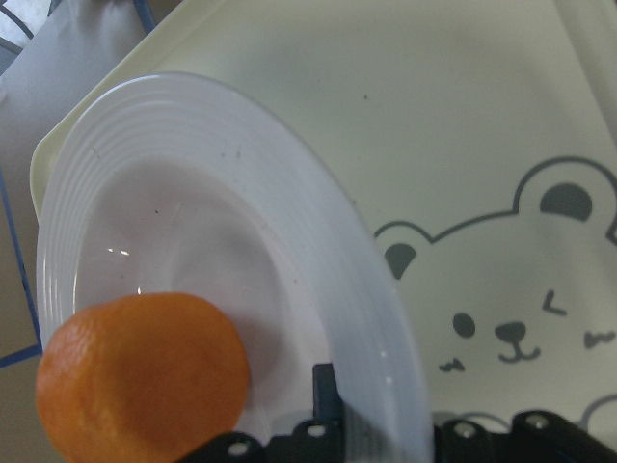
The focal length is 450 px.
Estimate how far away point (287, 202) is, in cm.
12.5
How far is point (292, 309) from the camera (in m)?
0.17
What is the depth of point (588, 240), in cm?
16.3
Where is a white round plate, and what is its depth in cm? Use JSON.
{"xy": [242, 164], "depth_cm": 13.3}
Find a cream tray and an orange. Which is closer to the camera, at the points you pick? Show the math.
Cream tray: at (463, 126), depth ~ 18.3 cm
Orange: at (145, 375), depth ~ 14.5 cm
Comparison: 14.5 < 18.3
Closer to the camera: orange
